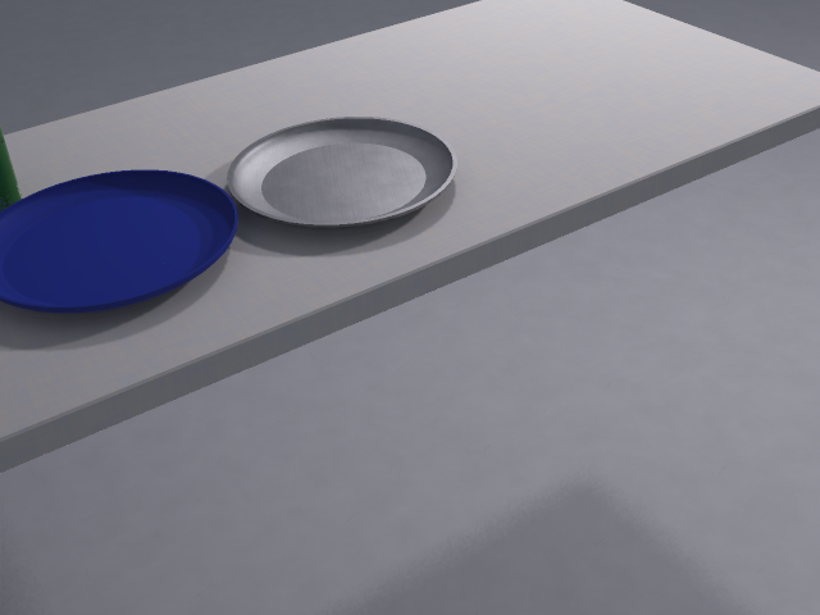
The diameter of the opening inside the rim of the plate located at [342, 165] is 21.7 centimeters.
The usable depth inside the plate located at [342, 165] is 1.6 centimeters.
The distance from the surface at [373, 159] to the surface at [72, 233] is 30.5 centimeters.
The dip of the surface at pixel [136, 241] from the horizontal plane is 0 degrees.
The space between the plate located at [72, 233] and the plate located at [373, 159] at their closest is 0.4 centimeters.
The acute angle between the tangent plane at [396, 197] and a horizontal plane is 0 degrees.
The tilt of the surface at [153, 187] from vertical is 68 degrees.
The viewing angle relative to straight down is 55 degrees.
